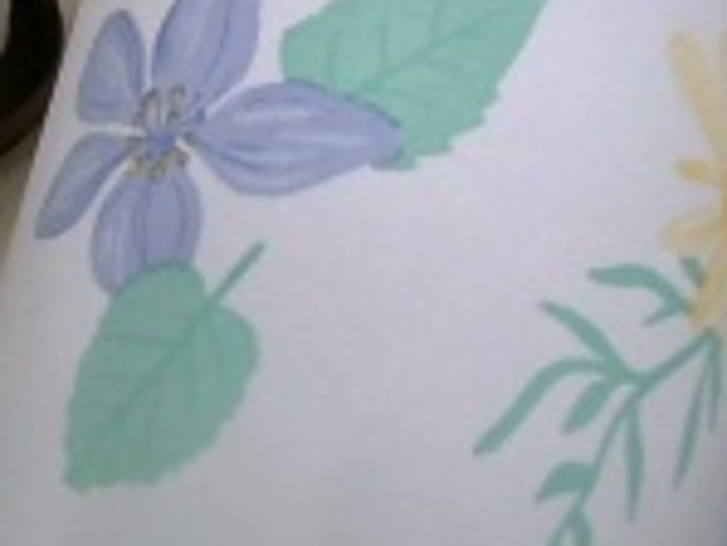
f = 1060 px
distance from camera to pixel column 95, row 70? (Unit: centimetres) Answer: 6.7 cm
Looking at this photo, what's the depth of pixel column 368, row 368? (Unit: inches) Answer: 2.1 in
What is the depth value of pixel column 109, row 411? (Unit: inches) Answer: 2.2 in
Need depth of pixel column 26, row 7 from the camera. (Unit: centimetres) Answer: 23.9 cm
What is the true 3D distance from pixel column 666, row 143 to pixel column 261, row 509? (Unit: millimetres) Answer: 29 mm
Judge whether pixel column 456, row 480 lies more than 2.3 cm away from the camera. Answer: yes
